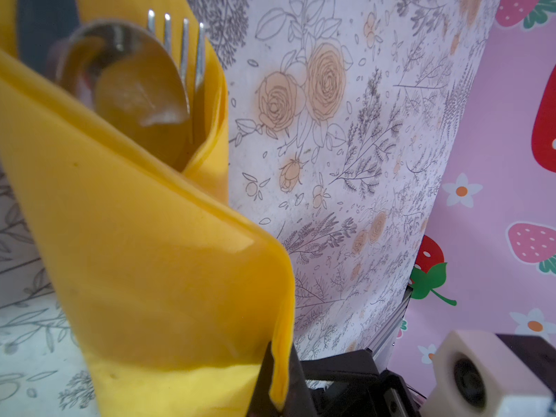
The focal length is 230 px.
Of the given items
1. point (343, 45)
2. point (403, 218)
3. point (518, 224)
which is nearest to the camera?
point (343, 45)

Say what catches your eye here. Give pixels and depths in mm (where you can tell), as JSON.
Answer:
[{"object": "utensils", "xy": [130, 82]}, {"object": "fork tines", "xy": [185, 47], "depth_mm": 80}, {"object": "dark knife blade", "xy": [43, 32], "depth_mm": 60}]

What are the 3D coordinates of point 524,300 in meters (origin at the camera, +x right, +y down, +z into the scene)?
(0.450, 0.156, 0.410)

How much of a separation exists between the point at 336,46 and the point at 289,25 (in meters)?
0.04

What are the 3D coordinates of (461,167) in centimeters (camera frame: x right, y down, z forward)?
(35.7, -7.3, 45.1)

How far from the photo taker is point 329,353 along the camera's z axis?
0.971ft

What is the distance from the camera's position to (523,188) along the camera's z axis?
39.1cm

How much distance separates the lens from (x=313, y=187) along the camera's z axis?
0.549 feet

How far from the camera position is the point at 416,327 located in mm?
572

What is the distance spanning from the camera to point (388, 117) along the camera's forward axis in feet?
0.70

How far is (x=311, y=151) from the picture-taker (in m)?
0.15

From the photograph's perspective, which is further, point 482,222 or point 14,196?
point 482,222

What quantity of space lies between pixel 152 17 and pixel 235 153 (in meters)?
0.05

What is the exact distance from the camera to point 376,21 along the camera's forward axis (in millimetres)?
161

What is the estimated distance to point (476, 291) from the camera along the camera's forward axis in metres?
0.46

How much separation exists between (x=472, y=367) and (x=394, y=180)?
201 millimetres

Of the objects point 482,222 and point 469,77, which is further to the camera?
point 482,222

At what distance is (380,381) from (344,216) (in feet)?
0.40
